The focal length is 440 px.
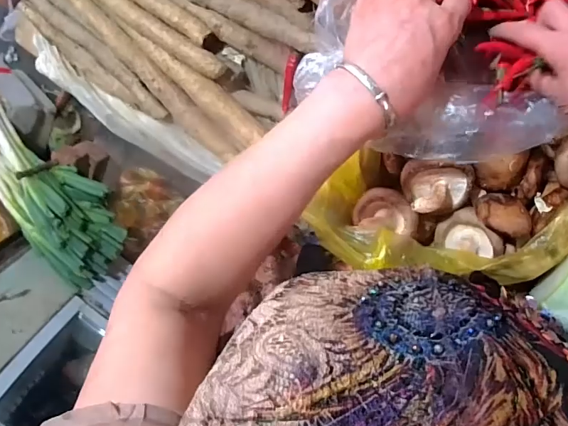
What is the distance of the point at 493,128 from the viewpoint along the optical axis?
329 millimetres

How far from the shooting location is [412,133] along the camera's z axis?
334mm

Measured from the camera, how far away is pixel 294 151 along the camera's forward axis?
285mm

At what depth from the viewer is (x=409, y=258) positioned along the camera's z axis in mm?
399

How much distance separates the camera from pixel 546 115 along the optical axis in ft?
0.984

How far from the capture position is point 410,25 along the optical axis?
0.268 meters

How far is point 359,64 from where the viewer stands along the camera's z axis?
0.921 feet

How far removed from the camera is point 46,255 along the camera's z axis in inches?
47.31

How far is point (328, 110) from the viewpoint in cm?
28.2
